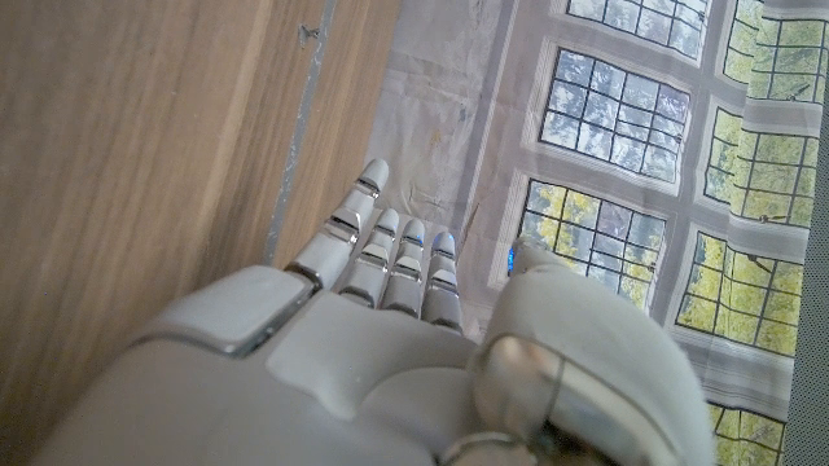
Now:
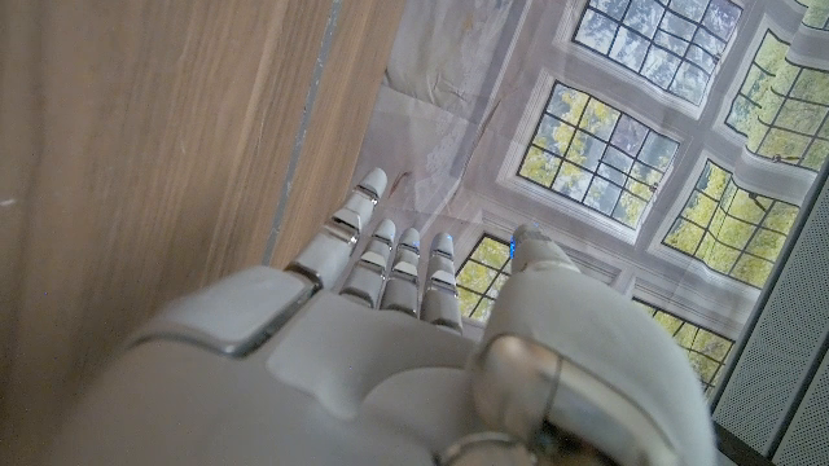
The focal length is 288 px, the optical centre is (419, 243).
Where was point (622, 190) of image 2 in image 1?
[620, 276]
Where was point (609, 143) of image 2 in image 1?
[596, 230]
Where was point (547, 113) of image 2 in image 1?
[528, 210]
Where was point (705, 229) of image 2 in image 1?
[716, 302]
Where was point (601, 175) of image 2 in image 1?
[596, 263]
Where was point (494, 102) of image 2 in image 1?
[472, 207]
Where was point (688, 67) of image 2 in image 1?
[654, 150]
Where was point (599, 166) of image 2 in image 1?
[591, 255]
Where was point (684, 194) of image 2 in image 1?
[685, 270]
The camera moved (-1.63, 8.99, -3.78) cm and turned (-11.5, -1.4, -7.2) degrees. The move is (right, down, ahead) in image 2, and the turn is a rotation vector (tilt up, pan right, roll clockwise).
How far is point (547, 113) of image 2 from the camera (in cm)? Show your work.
In image 1: (528, 210)
Lens distortion: small, but non-square pixels can throw off triangulation
Depth ≈ 52.3 cm
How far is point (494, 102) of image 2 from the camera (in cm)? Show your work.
In image 1: (472, 207)
Lens distortion: small, but non-square pixels can throw off triangulation
Depth ≈ 52.2 cm
